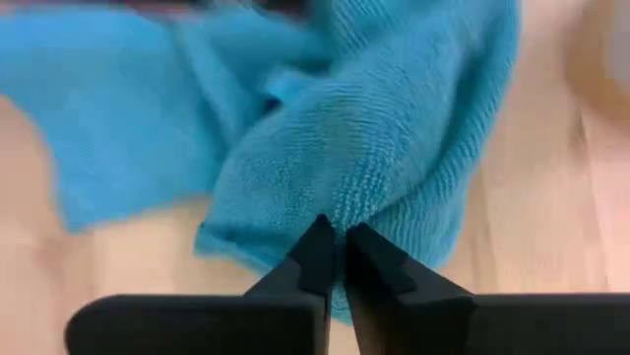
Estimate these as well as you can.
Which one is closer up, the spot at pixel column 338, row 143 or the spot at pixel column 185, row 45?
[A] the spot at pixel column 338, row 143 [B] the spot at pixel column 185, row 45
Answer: [A] the spot at pixel column 338, row 143
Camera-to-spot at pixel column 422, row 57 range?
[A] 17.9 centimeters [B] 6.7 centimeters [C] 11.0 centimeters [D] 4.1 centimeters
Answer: [C] 11.0 centimeters
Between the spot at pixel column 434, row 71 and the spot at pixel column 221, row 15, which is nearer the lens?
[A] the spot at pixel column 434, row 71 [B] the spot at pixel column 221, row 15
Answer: [A] the spot at pixel column 434, row 71
